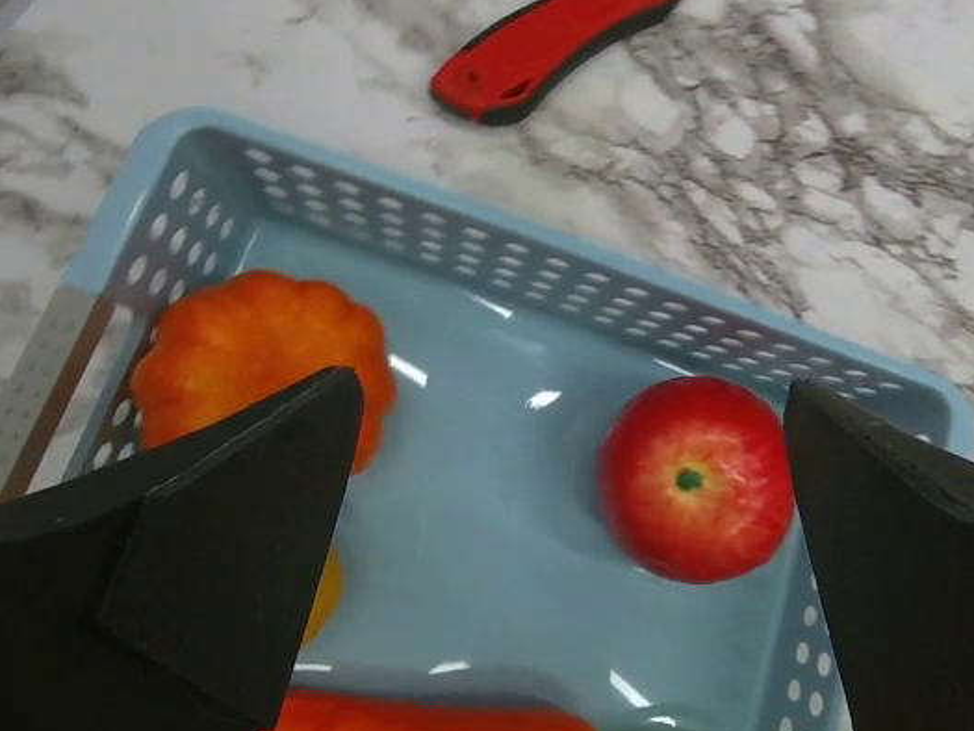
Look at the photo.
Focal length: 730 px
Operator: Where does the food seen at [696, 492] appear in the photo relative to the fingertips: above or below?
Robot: Below.
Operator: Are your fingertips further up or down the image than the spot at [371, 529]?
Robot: Up.
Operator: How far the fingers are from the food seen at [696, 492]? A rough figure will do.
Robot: About 0.11 m.
